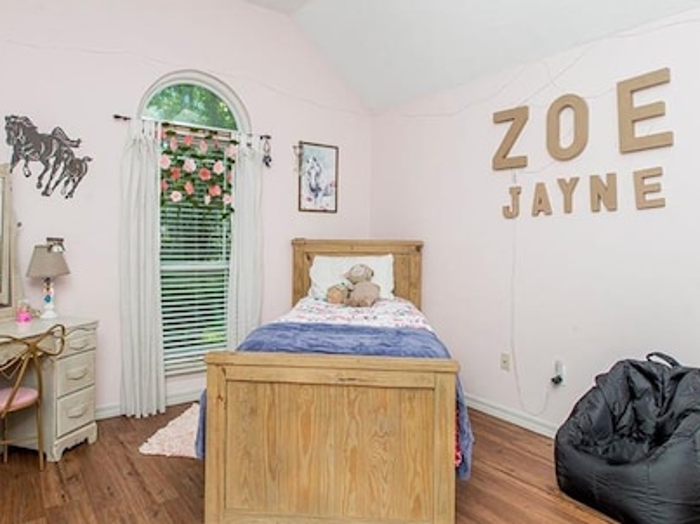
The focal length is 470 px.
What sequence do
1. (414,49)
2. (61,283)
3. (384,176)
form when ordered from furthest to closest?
(384,176)
(414,49)
(61,283)

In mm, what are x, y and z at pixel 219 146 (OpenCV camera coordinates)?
(-968, -857, 3376)

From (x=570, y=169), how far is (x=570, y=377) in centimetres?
122

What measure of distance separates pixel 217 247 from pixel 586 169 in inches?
98.6

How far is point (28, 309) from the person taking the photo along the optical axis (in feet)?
8.34

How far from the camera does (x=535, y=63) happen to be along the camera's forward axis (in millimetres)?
2918

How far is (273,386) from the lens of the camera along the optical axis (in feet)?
6.24

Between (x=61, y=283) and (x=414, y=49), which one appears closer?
(x=61, y=283)

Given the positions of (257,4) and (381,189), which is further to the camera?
(381,189)

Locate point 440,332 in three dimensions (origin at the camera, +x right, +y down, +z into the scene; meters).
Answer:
(0.68, 0.53, 3.63)

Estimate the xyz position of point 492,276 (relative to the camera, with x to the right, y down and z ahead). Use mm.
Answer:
(960, 93, 3230)

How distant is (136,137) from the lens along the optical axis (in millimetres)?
2997

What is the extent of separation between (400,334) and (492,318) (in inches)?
44.3

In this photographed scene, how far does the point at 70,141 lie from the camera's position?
9.24ft

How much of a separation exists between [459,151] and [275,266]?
5.44 ft

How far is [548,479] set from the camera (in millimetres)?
2393

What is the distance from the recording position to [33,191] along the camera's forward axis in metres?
2.71

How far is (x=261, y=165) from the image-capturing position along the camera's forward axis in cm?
358

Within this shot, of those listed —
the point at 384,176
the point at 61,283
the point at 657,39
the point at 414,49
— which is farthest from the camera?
the point at 384,176

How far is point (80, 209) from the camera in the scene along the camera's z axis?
2.87m

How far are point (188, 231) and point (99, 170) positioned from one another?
70 centimetres

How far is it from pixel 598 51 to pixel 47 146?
10.7 feet

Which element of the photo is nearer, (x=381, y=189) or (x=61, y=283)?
(x=61, y=283)
